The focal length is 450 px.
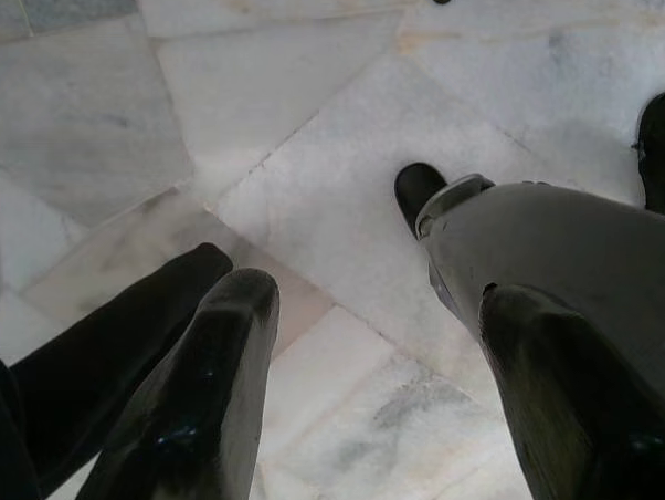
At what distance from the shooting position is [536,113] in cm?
57.8

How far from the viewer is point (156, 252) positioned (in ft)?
2.262

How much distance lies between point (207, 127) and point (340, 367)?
15.75 inches

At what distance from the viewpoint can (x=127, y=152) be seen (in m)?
0.664

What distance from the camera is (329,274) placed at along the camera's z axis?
0.655 meters

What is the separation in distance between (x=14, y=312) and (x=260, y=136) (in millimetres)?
506

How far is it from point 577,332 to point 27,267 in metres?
0.838

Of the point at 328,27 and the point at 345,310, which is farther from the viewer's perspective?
the point at 345,310

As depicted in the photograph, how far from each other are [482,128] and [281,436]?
1.807 feet

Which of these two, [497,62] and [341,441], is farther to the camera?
[341,441]

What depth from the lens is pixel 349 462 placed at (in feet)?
2.343

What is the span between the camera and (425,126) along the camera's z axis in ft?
1.964

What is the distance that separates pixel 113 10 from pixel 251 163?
28.2 centimetres

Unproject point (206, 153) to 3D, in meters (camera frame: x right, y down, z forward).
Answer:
(-0.180, -0.138, 0.647)

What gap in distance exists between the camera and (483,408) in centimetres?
66.2

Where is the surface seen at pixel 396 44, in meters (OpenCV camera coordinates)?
(0.083, -0.267, 0.583)

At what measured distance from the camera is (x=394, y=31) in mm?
579

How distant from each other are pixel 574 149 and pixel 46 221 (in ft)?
2.541

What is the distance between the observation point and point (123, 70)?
641 millimetres

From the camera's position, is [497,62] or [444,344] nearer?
[497,62]

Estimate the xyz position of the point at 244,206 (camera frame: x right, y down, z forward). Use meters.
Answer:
(-0.126, -0.063, 0.655)
